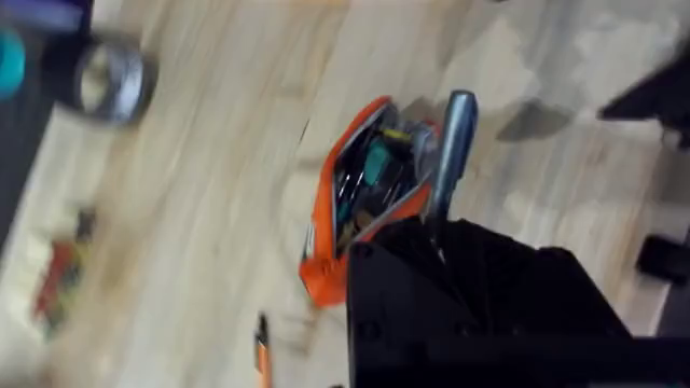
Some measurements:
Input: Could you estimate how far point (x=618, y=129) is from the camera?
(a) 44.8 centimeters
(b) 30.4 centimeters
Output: a
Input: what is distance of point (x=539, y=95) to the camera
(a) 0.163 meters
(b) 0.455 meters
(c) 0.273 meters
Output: b
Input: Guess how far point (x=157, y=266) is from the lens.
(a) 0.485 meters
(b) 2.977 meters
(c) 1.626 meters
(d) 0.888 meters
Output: a
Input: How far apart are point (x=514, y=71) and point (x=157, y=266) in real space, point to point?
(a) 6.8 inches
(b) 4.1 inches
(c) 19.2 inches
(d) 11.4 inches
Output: c
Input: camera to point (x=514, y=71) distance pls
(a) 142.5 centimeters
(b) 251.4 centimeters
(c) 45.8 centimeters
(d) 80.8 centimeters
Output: c
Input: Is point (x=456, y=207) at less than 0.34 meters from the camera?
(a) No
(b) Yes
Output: a
